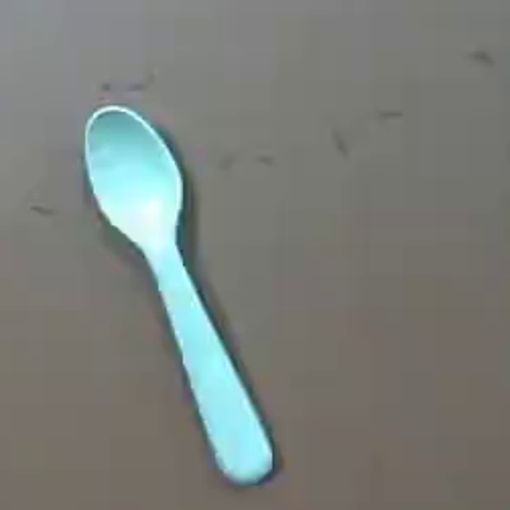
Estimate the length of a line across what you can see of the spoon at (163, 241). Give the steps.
Physical size ≈ 15.3 cm
Edge pixels: (103, 109), (269, 473)
Size in pixels = √((269 − 103)² + (473 − 109)²) = 400 px
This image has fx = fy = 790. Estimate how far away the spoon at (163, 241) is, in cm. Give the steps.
Depth = focal length × physical size / size in pixels = 790 × 15.3 / 400 = 30.2 cm
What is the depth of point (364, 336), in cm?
29.2
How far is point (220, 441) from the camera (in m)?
0.307
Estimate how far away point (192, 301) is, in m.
0.297
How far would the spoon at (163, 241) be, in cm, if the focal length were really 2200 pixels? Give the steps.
Depth = focal length × physical size / size in pixels = 2200 × 15.3 / 400 = 84.2 cm
